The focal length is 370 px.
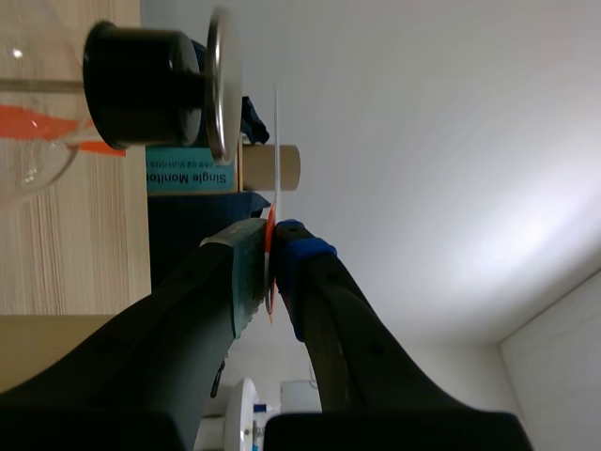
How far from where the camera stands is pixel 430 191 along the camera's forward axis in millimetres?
1286

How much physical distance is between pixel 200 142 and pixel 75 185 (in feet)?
0.843

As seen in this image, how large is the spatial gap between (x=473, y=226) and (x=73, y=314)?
1.441 m

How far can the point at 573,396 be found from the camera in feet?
6.271

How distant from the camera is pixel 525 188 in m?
1.276

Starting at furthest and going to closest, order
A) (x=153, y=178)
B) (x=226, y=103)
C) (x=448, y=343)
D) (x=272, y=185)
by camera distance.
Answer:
(x=448, y=343), (x=272, y=185), (x=153, y=178), (x=226, y=103)

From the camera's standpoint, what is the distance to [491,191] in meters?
1.285

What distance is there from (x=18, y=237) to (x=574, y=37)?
1128 millimetres

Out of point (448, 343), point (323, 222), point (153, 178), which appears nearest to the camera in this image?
point (153, 178)

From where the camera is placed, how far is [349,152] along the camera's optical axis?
3.747ft

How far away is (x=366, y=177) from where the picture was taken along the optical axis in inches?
48.43

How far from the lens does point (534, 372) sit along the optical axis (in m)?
2.187

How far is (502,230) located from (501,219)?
0.263ft

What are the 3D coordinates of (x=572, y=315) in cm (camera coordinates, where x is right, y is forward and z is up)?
(138.2, 188.4, -47.7)

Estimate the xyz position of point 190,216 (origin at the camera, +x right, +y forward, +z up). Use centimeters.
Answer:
(-16.7, 52.7, 1.0)

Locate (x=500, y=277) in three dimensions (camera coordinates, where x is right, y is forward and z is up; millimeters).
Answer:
(945, 1781, -265)

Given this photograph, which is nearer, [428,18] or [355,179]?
[428,18]

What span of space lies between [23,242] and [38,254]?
0.054ft

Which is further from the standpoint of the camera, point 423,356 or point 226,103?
point 423,356

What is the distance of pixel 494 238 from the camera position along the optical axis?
4.968ft

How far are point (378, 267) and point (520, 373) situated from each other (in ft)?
4.634

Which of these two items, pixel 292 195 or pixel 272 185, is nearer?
pixel 272 185

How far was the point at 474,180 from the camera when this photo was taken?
1.246 metres
